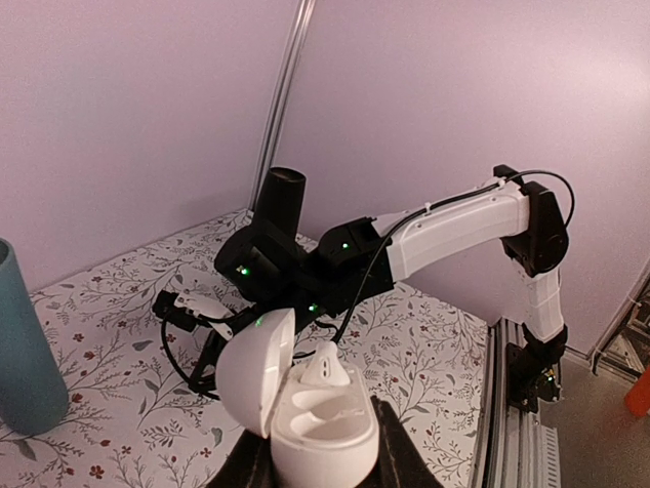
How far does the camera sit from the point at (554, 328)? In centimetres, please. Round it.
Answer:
About 48 cm.
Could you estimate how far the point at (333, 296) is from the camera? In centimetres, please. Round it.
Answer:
About 34 cm.
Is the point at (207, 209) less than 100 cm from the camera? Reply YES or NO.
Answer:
YES.
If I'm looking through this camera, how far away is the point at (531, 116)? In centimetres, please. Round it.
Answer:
About 62 cm.
